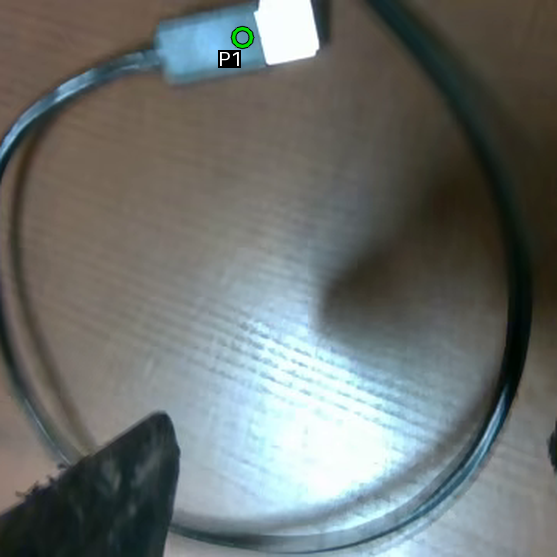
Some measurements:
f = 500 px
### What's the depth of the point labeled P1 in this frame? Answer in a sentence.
I'd estimate 12.3 cm.

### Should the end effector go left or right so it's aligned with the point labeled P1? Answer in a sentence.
That's left.

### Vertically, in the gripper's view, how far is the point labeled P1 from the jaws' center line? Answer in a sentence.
Move 7.3 cm up.

